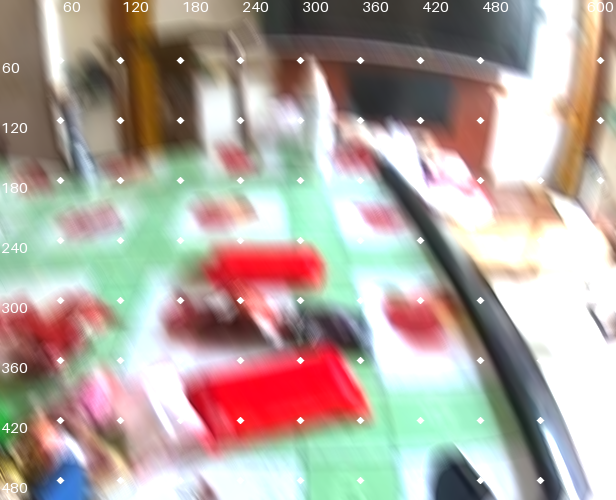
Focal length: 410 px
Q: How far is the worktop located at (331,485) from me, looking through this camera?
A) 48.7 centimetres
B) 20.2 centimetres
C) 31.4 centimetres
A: B
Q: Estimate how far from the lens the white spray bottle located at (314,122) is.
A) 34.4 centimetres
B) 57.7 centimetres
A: B
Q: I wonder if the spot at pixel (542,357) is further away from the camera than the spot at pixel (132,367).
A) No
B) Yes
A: B
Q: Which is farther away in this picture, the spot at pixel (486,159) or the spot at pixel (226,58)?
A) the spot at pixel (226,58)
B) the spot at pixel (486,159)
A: B
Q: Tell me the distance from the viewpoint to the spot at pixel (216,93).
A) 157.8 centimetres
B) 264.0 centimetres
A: A
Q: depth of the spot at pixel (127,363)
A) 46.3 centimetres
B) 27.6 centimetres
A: B
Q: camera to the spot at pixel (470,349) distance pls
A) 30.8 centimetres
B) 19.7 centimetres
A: A
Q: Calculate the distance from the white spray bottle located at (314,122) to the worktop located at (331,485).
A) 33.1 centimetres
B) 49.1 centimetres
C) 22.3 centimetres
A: B
